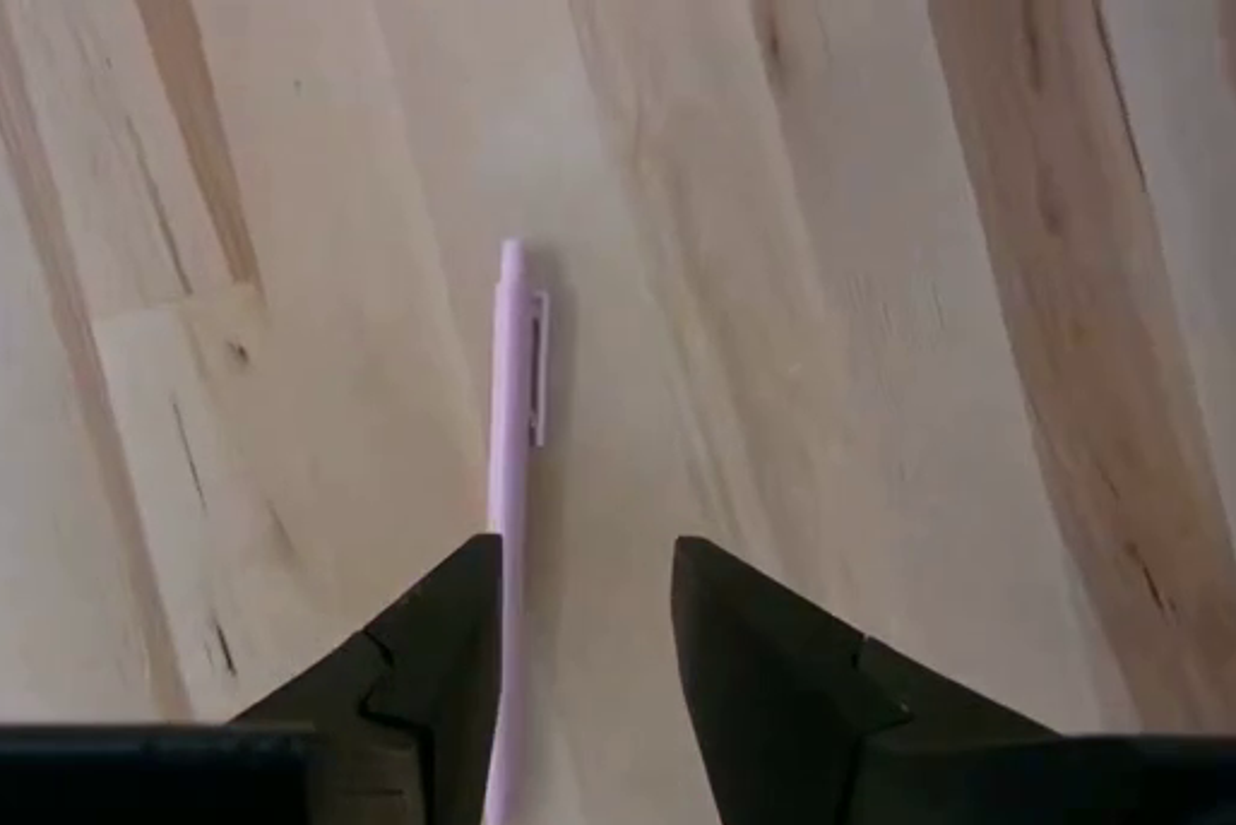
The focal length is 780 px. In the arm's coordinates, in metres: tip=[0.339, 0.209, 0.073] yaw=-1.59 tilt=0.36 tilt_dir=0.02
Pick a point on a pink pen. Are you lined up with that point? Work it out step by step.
Pink pen: pixel (513, 503)
Where the gripper would land: (577, 521)
Gap right in the image: about -0.016 m
Gap up in the image: about 0.005 m
Image right, in the arm's axes = (cos(yaw), sin(yaw)) = (cos(-1.59), sin(-1.59)) = (-0.019, -1.000)
Image up, in the arm's axes = (-sin(yaw), cos(yaw)) = (1.000, -0.019)
Move = gap right * image right + gap up * image up = -0.016 * (-0.019, -1.000) + 0.005 * (1.000, -0.019) = (0.005, 0.016) m
Target = tip + move = (0.339, 0.209) + (0.005, 0.016) = (0.344, 0.225) m
Distance to move = sqrt(0.005^2 + 0.016^2) = 0.017 m
Lined up (within 0.02 m)? 0.017 < 0.02, so yes
